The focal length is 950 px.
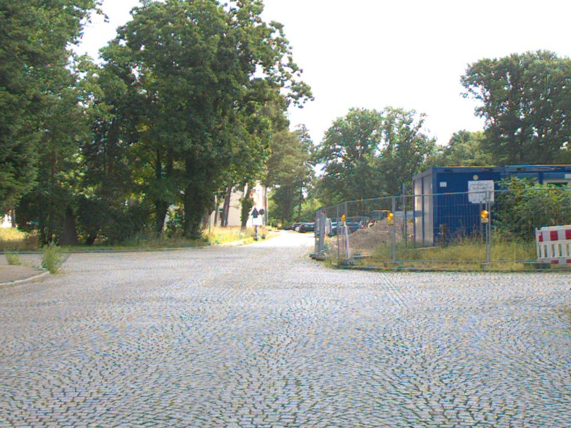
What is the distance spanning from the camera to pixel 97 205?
61397 millimetres

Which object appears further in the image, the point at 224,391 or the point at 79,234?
the point at 79,234

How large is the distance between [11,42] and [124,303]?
11606 mm

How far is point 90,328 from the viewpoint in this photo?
44.4ft

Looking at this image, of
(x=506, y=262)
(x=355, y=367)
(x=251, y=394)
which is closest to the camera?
(x=251, y=394)

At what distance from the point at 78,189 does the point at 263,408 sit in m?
55.8

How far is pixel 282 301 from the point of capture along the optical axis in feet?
59.0

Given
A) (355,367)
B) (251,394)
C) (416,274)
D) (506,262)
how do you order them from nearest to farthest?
(251,394), (355,367), (416,274), (506,262)

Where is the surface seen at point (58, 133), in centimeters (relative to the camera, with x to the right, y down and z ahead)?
(-1287, -433, 5464)

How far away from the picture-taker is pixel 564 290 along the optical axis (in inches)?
762

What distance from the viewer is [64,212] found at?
6064 cm

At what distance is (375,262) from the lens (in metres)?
29.3

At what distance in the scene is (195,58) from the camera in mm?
60183

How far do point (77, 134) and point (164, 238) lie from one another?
1036 cm

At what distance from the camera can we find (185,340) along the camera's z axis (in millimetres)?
11973

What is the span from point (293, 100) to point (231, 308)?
171 feet

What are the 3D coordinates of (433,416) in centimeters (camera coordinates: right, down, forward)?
(116, 151, 740)

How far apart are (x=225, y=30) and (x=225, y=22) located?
2.79ft

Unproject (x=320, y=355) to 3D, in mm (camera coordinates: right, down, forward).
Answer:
(402, 1520, 10758)

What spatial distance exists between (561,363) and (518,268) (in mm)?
14514

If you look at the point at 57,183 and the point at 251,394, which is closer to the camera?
the point at 251,394

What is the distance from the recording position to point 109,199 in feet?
204

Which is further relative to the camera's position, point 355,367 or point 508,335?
point 508,335
